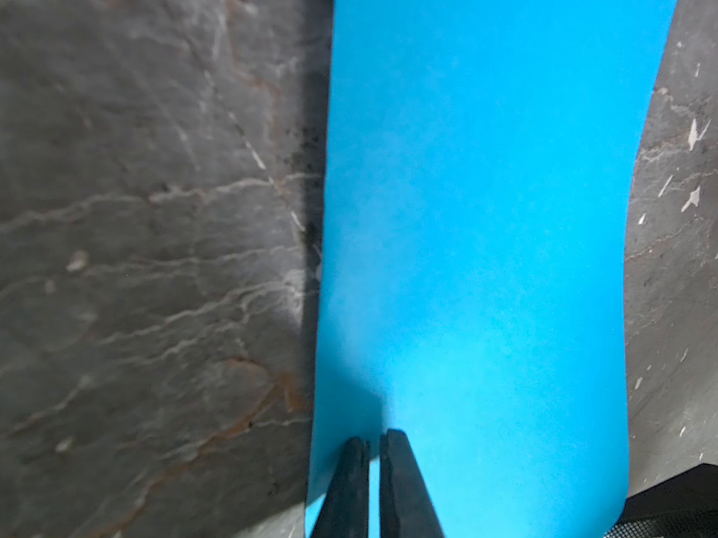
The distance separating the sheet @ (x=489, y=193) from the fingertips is six centimetres.
